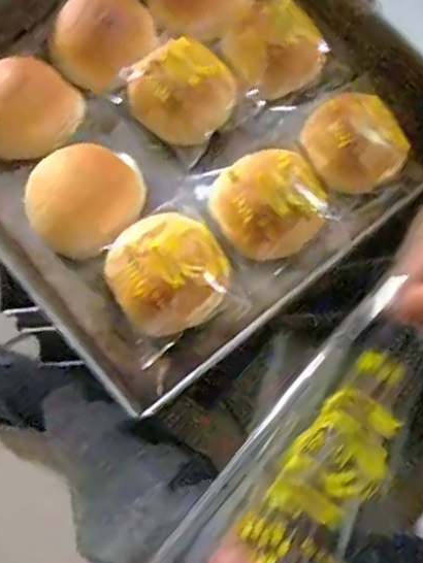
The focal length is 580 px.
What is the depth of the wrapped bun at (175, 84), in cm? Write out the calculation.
Endpoints: (145, 56), (218, 129)
Physical span ≈ 9.7 cm
Apparent span = √((218 − 145)² + (129 − 56)²) = 103 px
Distance from the camera = focal length × physical span ÷ apparent span = 580 × 9.7 ÷ 103 = 54.6 cm
